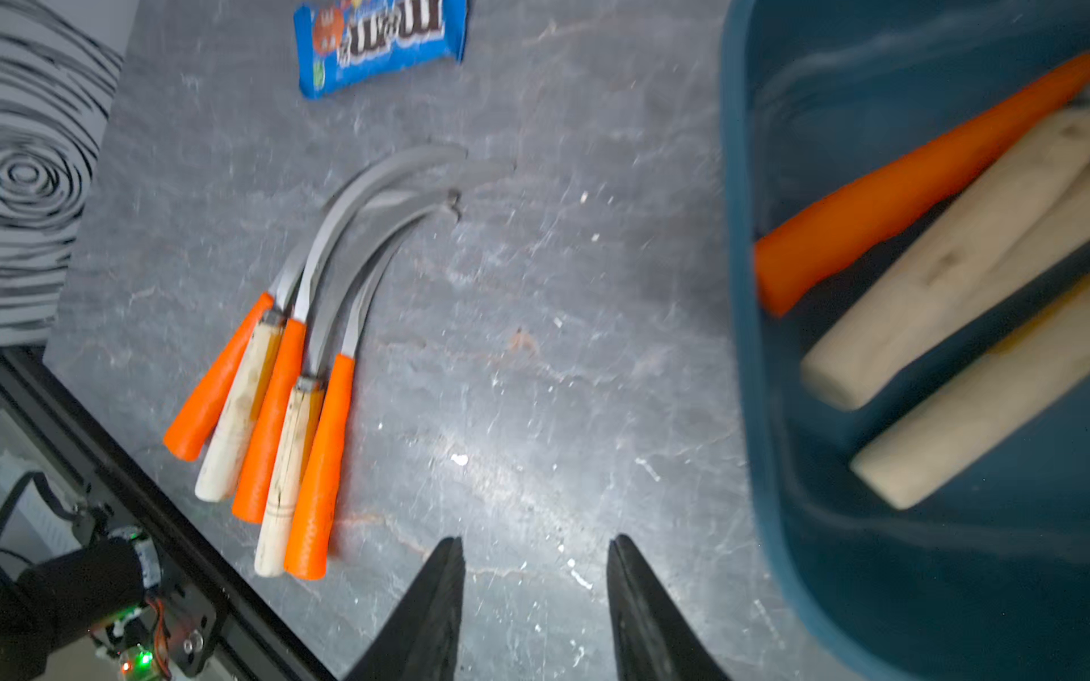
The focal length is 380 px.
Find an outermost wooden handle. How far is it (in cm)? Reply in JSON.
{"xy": [221, 466], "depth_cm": 27.8}
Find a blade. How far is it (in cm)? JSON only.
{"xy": [422, 157], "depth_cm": 25.2}
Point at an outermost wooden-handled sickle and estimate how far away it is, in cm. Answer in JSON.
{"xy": [304, 400], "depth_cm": 26.8}
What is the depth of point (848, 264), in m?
0.163
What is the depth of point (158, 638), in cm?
30.8
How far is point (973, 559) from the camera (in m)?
0.155
